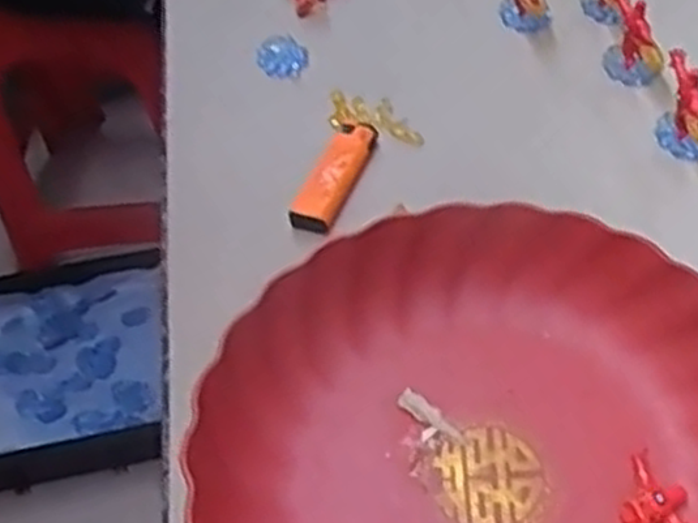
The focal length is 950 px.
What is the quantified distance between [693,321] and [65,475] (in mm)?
1156

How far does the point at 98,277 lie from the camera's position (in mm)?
1592

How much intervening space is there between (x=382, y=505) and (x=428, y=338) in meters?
0.096

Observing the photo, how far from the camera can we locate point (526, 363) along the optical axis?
1.525 feet

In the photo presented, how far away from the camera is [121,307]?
1558 mm

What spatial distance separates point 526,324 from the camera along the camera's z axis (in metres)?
0.475

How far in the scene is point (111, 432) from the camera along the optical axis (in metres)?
1.354

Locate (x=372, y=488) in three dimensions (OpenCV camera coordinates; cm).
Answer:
(1.1, 10.2, 42.9)

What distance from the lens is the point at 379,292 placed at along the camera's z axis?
483 millimetres

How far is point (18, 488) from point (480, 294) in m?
1.116

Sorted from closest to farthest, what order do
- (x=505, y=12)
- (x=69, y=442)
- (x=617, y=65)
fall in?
(x=617, y=65) < (x=505, y=12) < (x=69, y=442)

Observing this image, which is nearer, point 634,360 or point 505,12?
point 634,360

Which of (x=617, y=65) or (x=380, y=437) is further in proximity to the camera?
(x=617, y=65)

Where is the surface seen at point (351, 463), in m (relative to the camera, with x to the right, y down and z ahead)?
(0.001, 0.093, 0.439)

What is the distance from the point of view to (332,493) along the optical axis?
42.8cm

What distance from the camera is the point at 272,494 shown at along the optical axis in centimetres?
41.9

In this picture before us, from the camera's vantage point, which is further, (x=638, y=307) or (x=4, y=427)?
(x=4, y=427)

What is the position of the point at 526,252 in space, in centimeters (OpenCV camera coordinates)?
(9.0, -0.5, 47.9)

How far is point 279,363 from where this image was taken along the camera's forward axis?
1.499 feet

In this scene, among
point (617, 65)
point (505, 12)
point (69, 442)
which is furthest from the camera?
point (69, 442)

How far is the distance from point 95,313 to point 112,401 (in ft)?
0.720

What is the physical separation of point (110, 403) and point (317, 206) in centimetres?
92.4

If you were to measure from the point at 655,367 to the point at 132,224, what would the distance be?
4.367 feet
